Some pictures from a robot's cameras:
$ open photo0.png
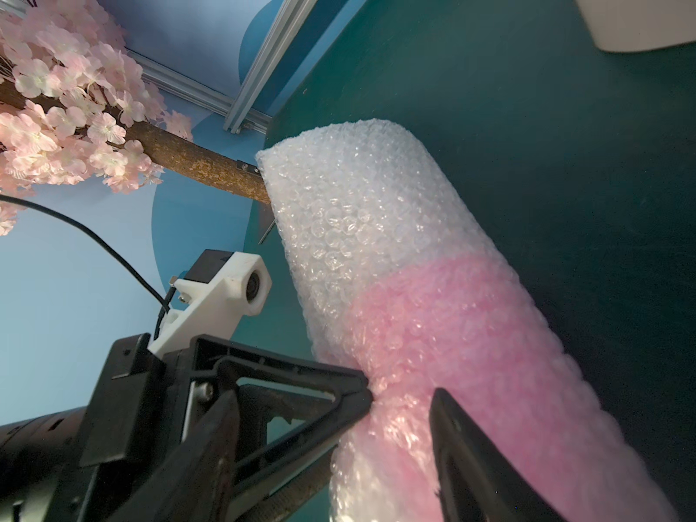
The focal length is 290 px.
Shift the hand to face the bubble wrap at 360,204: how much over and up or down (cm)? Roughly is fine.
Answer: 1 to the right / 4 up
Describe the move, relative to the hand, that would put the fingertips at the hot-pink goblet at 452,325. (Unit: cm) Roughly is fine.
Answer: 4 to the right / 1 up / 3 forward
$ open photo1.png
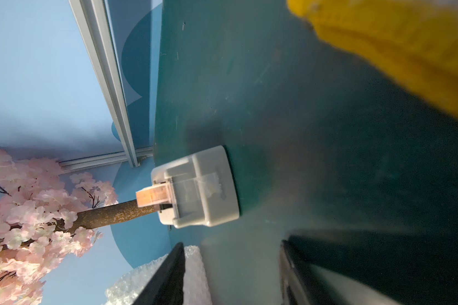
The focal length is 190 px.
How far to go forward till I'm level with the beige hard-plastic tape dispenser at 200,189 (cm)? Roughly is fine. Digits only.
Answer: 3
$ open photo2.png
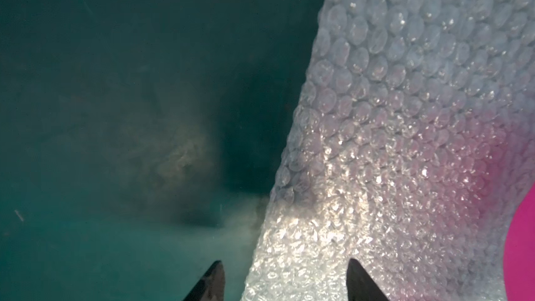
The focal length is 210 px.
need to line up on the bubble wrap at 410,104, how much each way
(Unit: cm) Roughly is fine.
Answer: 6 to the right / 5 up
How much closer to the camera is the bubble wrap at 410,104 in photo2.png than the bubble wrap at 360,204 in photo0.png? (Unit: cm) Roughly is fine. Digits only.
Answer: 6
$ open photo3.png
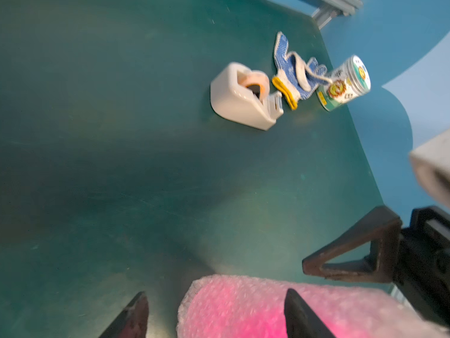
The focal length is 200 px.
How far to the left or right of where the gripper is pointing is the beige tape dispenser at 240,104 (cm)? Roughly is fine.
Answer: 3 to the right
